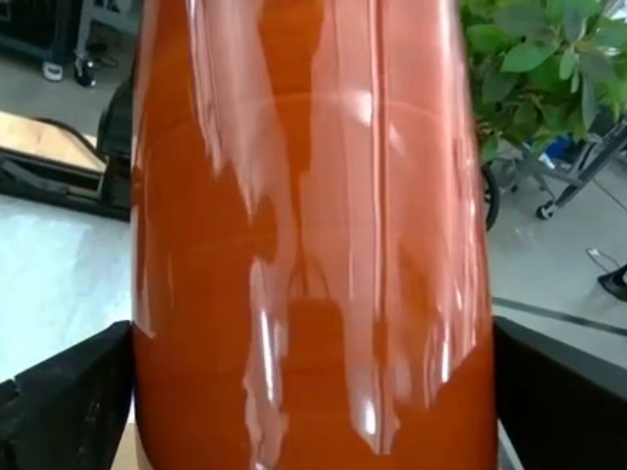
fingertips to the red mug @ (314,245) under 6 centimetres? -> Yes
